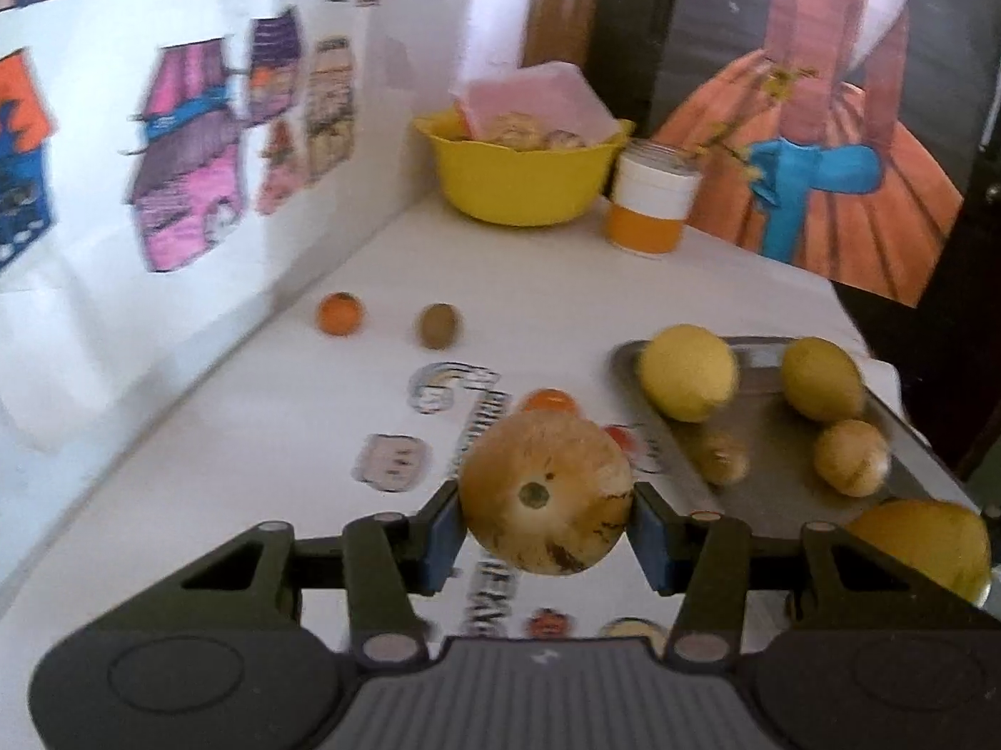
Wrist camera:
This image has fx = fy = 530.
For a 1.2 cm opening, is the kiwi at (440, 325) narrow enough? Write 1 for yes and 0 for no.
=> 0
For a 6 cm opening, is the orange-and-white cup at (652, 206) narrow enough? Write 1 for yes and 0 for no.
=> 0
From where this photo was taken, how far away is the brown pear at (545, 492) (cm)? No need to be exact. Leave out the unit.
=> 13
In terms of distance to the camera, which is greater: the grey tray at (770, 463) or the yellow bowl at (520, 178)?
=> yellow bowl
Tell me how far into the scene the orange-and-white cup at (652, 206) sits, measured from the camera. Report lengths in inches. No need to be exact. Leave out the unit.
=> 19
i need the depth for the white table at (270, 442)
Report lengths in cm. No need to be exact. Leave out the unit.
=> 24
